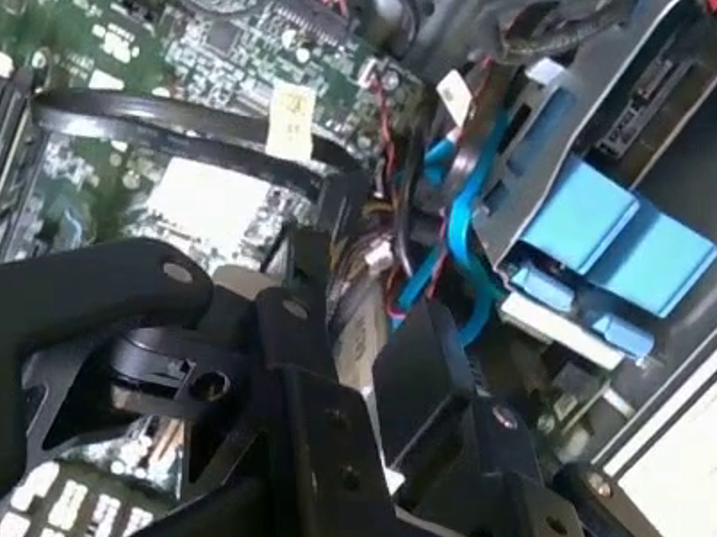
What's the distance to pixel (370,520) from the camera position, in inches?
Roughly 2.9 inches.
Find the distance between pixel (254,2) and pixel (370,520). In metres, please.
Close to 0.270 metres.
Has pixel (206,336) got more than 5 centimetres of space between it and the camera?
Yep
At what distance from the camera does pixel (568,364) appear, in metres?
Approximately 0.240 metres.
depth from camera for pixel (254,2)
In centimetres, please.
I'd say 30.3 centimetres.
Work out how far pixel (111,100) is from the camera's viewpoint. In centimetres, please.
19.3 centimetres or so.
